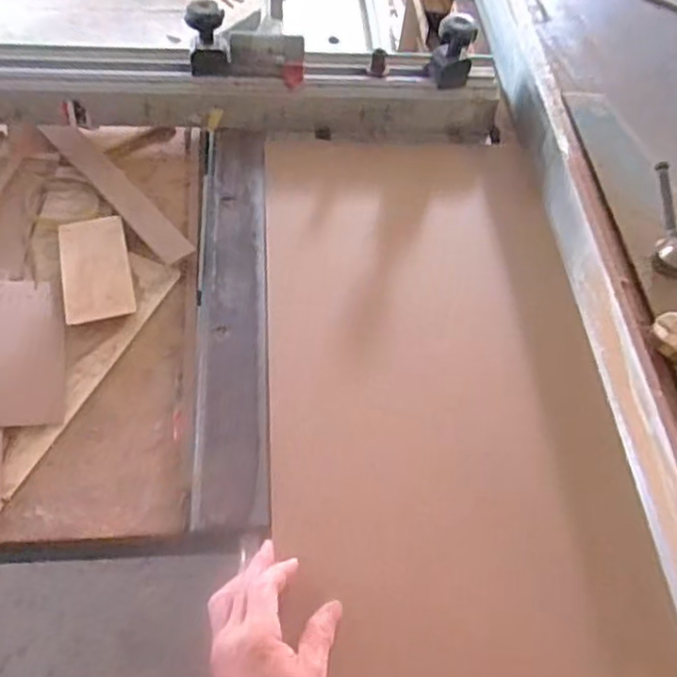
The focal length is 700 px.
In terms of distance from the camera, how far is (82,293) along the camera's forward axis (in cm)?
74.5

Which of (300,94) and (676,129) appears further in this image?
(676,129)

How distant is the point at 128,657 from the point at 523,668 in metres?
0.948

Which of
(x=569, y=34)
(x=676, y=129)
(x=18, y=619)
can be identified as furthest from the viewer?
(x=18, y=619)

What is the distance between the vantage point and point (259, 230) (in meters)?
0.791

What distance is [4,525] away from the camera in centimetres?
62.1

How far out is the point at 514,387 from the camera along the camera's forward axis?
2.271 ft

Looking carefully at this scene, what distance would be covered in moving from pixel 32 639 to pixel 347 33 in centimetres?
123.5

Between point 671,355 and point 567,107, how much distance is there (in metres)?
0.379

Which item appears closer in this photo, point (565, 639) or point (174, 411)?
point (565, 639)

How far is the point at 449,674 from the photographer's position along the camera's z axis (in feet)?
1.906

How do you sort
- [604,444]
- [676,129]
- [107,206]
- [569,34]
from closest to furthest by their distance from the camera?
[604,444], [107,206], [676,129], [569,34]

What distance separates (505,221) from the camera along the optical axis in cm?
81.2

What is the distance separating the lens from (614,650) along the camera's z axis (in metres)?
0.572

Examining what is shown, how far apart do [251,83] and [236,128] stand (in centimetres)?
5.9

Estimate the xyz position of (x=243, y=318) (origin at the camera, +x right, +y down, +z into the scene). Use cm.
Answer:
(-9.9, -2.1, 72.9)

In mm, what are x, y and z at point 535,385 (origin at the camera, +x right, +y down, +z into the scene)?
(193, 46, 687)

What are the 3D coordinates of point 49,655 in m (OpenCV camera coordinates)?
(-0.534, 0.586, 1.293)

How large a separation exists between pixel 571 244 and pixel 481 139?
0.756ft

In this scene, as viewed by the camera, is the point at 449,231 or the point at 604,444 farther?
the point at 449,231

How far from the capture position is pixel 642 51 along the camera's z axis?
1070 millimetres

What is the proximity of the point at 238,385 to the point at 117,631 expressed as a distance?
2.852ft

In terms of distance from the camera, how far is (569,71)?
1017 millimetres
